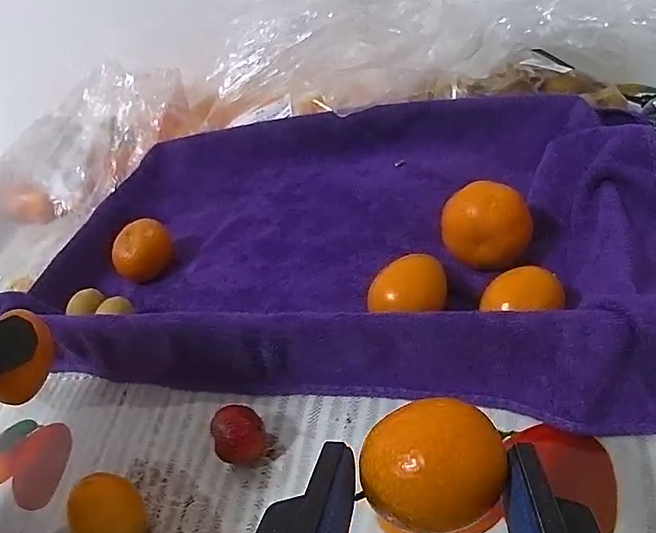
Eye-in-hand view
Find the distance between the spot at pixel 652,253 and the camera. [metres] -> Around 0.196 m.
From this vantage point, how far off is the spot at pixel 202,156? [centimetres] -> Close to 40.9 cm.
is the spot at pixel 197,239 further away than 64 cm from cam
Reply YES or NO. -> NO.
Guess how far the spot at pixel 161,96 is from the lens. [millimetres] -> Somewhere near 454 mm.
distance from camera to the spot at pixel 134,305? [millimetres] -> 308 mm, roughly.
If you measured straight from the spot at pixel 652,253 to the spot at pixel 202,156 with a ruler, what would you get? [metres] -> Somewhere around 0.331 m.
